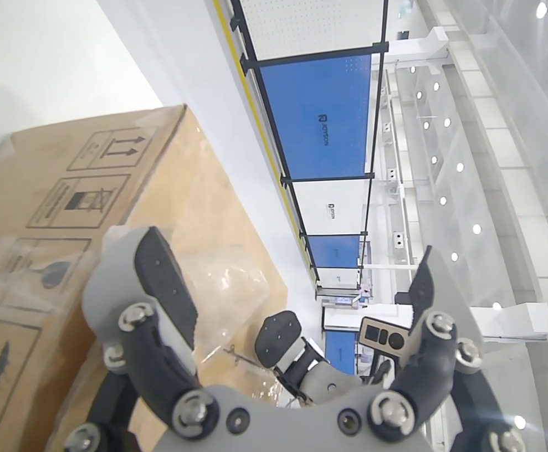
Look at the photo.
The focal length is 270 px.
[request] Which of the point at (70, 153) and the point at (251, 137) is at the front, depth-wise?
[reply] the point at (70, 153)
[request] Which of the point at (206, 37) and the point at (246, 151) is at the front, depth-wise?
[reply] the point at (206, 37)
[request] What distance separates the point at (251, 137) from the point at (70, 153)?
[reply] 7.8 feet
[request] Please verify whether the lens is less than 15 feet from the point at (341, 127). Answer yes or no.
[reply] yes
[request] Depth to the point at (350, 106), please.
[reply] 7.9 feet
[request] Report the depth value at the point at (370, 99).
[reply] 7.6 feet
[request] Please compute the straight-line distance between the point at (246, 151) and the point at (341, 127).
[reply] 3.3 feet
